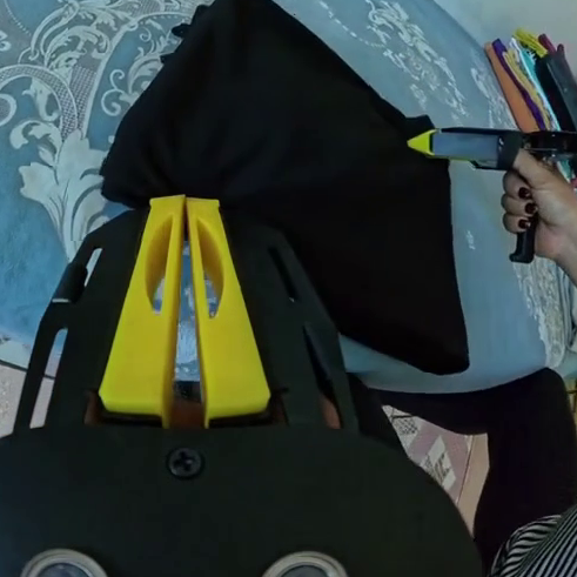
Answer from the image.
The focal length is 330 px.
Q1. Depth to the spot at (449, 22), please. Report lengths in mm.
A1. 944 mm

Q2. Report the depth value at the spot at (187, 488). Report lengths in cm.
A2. 5.1 cm

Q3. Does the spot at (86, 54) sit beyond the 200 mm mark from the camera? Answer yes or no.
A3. yes

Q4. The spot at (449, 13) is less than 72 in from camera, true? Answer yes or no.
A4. yes

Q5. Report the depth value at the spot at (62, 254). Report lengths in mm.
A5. 228 mm

